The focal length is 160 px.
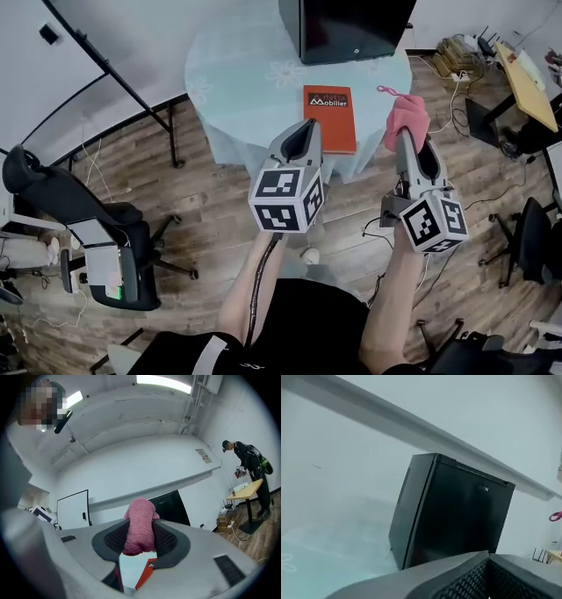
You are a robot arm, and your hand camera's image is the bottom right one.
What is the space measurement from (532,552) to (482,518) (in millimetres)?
1963

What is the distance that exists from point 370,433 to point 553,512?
262.3 centimetres

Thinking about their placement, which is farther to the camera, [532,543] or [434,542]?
[532,543]

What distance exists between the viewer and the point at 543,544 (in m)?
1.89

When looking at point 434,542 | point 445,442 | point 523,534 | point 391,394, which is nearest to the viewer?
point 434,542

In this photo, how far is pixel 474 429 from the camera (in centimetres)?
110.2

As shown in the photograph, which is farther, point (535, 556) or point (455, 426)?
point (535, 556)

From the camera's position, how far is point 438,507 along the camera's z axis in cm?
53.6

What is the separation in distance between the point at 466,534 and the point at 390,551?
38.9 cm

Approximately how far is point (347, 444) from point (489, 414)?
3.450 ft

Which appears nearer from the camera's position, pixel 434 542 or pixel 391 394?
pixel 434 542

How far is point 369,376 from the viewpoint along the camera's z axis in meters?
0.84

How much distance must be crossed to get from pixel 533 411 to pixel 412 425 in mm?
1318

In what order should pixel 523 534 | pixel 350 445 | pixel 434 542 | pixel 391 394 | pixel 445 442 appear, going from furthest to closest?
1. pixel 523 534
2. pixel 445 442
3. pixel 350 445
4. pixel 391 394
5. pixel 434 542

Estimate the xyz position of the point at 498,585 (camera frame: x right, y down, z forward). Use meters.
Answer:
(0.044, 0.066, 0.085)

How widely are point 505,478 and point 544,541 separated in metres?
1.48

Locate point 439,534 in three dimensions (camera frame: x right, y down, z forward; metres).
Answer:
(0.055, 0.164, 0.551)

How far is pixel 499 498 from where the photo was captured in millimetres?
611

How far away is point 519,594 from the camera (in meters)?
0.06

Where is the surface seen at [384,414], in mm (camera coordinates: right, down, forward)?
(-262, -466, 1033)

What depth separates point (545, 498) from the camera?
5.821ft

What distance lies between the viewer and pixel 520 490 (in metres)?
1.56

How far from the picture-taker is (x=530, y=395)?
4.074ft
